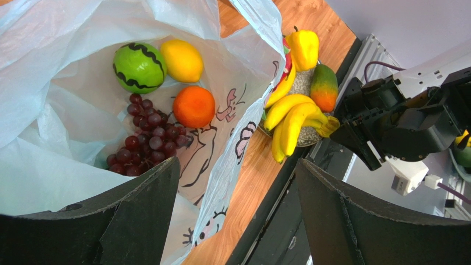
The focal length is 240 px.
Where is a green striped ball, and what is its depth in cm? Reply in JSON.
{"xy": [140, 67], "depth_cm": 36.4}
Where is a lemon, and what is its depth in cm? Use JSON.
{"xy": [181, 60], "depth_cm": 41.6}
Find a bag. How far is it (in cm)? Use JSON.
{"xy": [66, 143], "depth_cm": 23.8}
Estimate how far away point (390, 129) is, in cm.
32.7
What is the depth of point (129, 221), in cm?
8.2
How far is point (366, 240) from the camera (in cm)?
6.8
